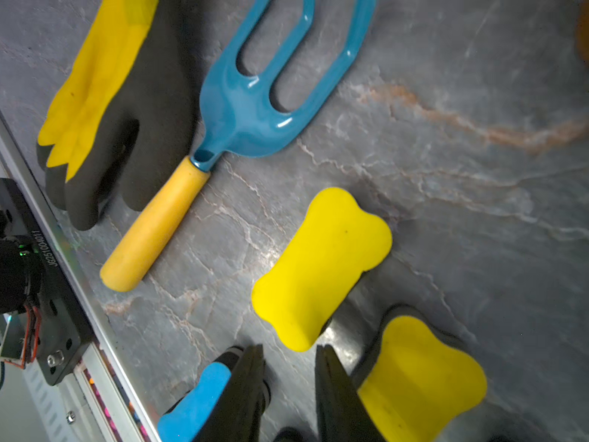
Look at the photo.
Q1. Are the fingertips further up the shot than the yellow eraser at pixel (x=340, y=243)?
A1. no

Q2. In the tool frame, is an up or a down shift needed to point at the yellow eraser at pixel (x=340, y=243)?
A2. up

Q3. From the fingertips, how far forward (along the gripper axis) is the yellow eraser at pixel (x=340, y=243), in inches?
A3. 1.1

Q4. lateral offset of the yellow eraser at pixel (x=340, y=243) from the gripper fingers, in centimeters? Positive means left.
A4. -2.2

